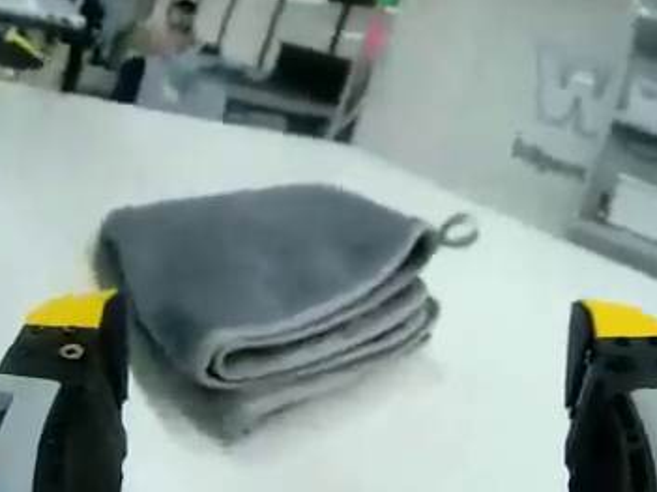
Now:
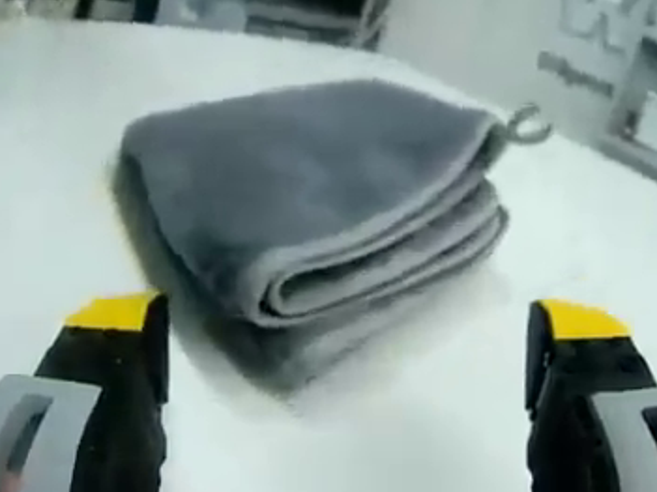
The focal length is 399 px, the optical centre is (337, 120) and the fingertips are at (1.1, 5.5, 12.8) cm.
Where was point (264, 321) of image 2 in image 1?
[210, 383]
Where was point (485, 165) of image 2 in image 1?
[418, 266]
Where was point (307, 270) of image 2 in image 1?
[248, 346]
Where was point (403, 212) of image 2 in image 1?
[338, 304]
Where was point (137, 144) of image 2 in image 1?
[116, 231]
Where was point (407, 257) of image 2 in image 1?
[337, 342]
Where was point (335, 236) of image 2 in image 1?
[274, 322]
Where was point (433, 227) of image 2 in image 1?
[364, 318]
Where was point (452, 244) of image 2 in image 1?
[380, 332]
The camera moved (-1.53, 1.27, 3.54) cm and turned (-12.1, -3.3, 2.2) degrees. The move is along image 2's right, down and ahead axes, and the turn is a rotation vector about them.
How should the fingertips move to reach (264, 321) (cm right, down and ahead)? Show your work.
Match in image 1: (210, 383)
Lens distortion: too large to triangulate
Depth ≈ 11.4 cm
Right of the camera ≈ -2.3 cm
Down from the camera ≈ 6.4 cm
Offset = (right, down, depth) - fingertips = (-2.3, 6.4, 11.4) - (1.1, 5.5, 12.8) = (-3.4, 0.9, -1.4) cm
Between the fingers? maybe
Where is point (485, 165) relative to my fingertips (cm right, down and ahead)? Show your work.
Match in image 1: (418, 266)
Lens distortion: small
Corrected for the turn = (418, 266) rotated by (12.1, 3.3, -2.2) degrees = (441, 174)
Parallax in x = 441 - 485 = -44 px
Pixels from centre = 441 - 337 = 104 px
Depth = (focal length × move right - pixels from centre × move ahead) / parallax = (399 × (-1.53) - 104 × 3.54) / (-44) = (-610.47 - 368.16) / (-44) = -978.63 / (-44) = 22.2 cm
Right of the camera ≈ 8.7 cm
Down from the camera ≈ 2.7 cm
Offset = (right, down, depth) - fingertips = (8.7, 2.7, 22.2) - (1.1, 5.5, 12.8) = (7.6, -2.8, 9.4) cm
Between the fingers? no
